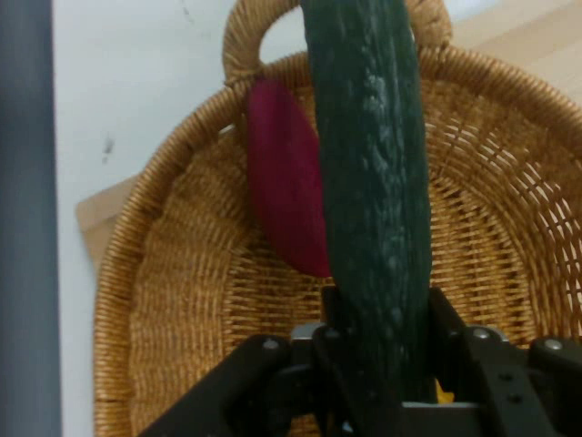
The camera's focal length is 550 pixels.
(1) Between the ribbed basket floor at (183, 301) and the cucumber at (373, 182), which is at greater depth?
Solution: ribbed basket floor
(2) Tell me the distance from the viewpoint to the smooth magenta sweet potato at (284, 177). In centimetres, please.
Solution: 25.7
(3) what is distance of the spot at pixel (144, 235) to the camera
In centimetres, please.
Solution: 27.9
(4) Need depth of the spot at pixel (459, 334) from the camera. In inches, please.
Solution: 5.6
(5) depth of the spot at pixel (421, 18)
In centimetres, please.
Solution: 23.8
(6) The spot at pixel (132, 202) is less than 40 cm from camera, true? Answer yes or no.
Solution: yes
